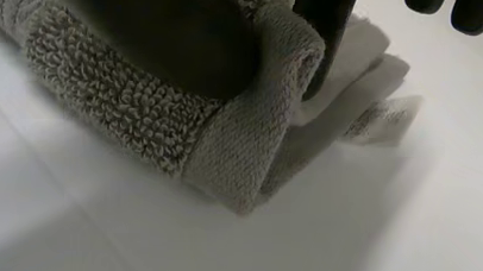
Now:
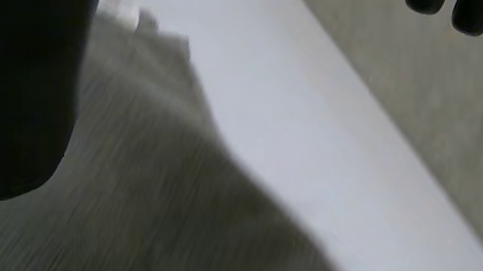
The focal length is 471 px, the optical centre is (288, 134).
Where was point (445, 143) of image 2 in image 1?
out of view
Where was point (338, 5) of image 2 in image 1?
out of view
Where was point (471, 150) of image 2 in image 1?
out of view
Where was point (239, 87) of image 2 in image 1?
out of view
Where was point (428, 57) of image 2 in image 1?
out of view
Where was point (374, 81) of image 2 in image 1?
out of view
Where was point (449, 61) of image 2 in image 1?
out of view
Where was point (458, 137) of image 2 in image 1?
out of view
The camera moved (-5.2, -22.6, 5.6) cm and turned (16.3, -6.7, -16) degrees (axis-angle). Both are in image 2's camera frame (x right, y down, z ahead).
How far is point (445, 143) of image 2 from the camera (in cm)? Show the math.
Same point in image 1: out of view, so can't triangulate
Depth by eye ≈ 63.4 cm
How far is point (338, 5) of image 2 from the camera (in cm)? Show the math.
Same point in image 1: out of view, so can't triangulate
Depth by eye ≈ 77.4 cm
